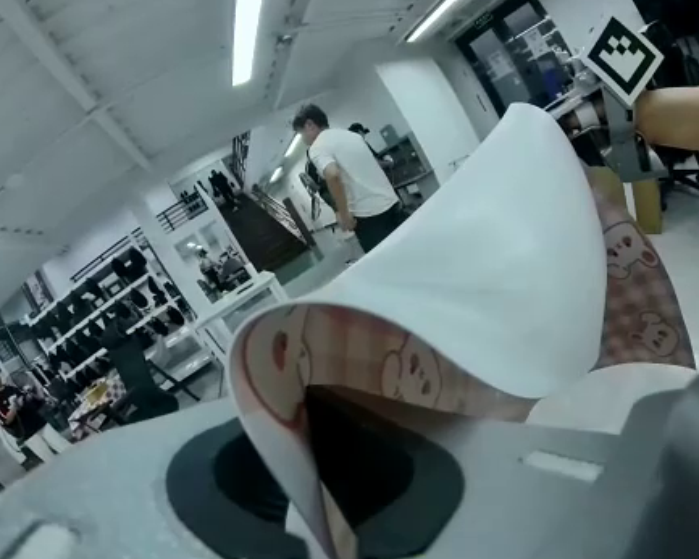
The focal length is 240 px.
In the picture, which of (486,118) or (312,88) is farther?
(486,118)

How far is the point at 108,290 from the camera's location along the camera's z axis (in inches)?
78.93

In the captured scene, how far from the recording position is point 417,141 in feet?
10.120

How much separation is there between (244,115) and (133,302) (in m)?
2.951

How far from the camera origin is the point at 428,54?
3.133 metres

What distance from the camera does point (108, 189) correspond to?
6.912 ft

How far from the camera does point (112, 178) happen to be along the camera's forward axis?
206.9cm

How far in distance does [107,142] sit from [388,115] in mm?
3558

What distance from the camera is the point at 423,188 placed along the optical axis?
3433 millimetres

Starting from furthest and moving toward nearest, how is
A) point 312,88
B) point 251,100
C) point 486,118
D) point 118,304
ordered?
point 486,118 → point 312,88 → point 251,100 → point 118,304

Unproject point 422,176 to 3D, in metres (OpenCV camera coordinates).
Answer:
(1.049, -1.413, 3.268)

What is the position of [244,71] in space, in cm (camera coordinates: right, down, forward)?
(-83.1, -180.5, 156.0)

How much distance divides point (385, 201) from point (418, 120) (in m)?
2.448

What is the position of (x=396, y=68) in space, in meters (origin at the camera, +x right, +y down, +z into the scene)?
(0.806, -3.006, 2.868)

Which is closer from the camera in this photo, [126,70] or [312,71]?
[126,70]

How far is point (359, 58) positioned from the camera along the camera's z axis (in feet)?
8.951

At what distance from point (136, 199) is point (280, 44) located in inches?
101.03

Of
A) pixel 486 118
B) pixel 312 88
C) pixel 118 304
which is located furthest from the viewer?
pixel 486 118

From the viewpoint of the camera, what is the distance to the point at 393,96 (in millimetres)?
2861

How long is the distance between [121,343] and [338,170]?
1.923 m

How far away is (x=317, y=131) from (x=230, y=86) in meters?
1.842

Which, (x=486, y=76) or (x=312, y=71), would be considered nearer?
(x=312, y=71)

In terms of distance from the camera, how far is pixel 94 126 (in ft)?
3.976
